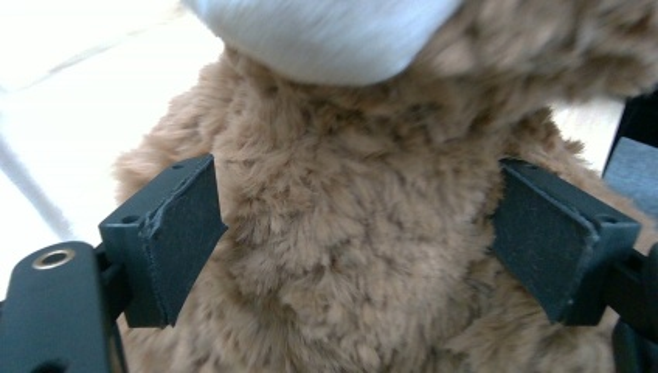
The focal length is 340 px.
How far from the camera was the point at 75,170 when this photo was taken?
0.769 ft

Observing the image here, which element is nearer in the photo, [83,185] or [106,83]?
[83,185]

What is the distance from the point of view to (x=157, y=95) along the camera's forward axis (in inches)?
11.17

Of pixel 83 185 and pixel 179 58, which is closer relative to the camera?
pixel 83 185

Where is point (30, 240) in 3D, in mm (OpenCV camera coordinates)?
(-182, 32, 203)

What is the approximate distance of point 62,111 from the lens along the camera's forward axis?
265 mm

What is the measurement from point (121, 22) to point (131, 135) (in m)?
0.163

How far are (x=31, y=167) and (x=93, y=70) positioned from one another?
11.0cm

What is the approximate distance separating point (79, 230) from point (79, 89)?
5.58 inches

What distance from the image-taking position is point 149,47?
31.9 centimetres

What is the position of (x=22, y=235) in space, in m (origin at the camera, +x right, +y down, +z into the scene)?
(-0.188, 0.030, 0.204)

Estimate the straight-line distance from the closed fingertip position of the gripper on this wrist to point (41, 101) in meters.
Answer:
0.293

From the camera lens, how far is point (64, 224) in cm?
21.1

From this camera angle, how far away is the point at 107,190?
22.8cm

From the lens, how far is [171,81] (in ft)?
0.968

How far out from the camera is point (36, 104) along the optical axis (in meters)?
0.267

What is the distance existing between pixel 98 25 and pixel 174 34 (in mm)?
76

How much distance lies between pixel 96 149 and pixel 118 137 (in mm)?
17

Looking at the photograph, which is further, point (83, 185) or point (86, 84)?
point (86, 84)

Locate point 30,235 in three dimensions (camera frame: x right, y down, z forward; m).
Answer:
(-0.183, 0.030, 0.205)

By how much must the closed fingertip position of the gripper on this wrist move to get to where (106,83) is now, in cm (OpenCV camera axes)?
(-19.7, -8.5, 18.0)

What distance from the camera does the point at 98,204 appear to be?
22.1cm
